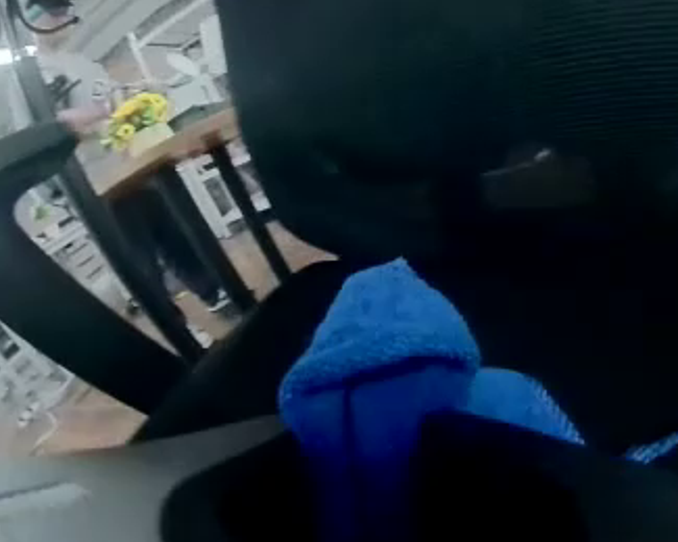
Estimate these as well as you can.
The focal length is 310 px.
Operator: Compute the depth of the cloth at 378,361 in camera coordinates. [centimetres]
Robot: 7.9 centimetres.
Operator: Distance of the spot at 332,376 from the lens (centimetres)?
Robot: 8.0 centimetres.
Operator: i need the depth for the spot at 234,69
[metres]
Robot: 0.224 metres.
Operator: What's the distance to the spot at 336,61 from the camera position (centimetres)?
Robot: 18.7 centimetres.
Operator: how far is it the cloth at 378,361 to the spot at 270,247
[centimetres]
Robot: 129.3 centimetres.
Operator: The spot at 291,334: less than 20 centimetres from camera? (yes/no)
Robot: No.
